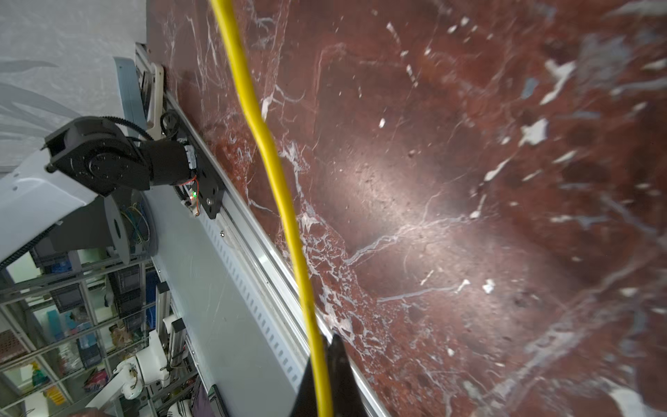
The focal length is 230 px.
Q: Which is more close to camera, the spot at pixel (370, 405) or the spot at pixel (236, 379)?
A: the spot at pixel (370, 405)
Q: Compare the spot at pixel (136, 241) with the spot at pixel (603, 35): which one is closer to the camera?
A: the spot at pixel (603, 35)
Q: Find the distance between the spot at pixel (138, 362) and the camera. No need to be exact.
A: approx. 77 cm
